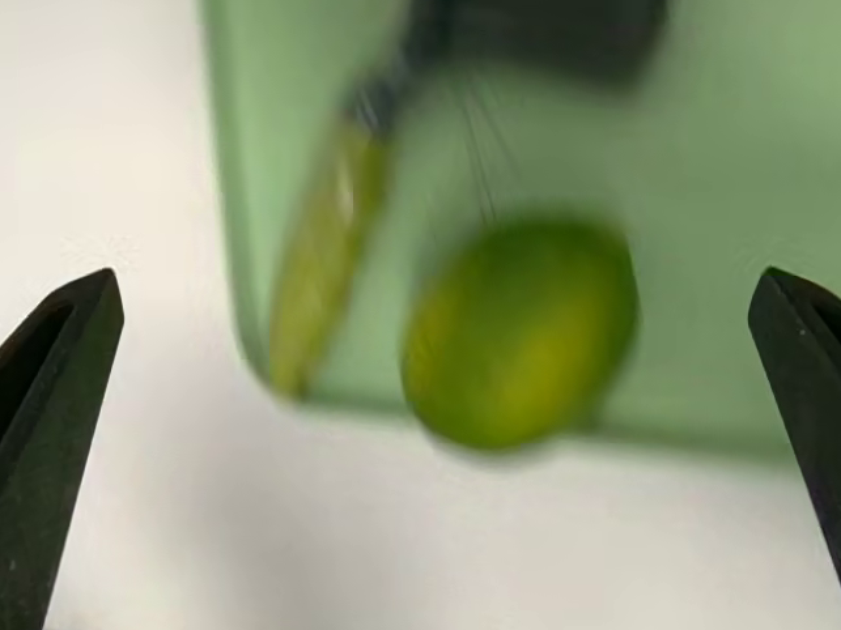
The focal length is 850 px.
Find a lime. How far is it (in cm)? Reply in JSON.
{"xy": [525, 319], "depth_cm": 23.2}
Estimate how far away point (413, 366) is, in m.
0.257
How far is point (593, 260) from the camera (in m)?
0.231
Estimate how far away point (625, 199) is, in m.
0.270
